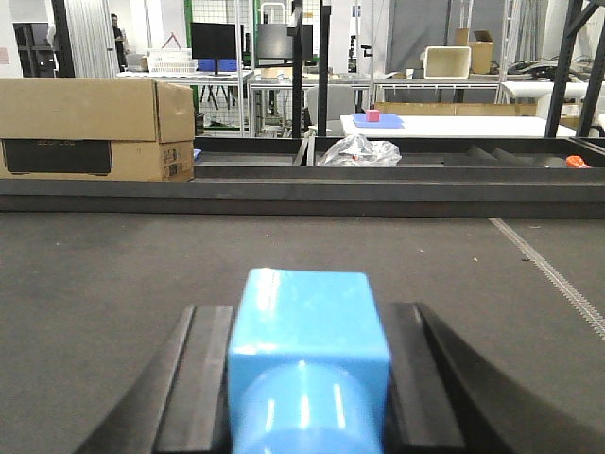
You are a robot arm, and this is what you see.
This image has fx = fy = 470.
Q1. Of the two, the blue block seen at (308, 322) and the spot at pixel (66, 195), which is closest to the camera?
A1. It's the blue block seen at (308, 322).

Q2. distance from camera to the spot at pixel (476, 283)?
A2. It's 75.7 cm away.

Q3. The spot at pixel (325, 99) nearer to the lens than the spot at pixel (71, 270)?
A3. Nope.

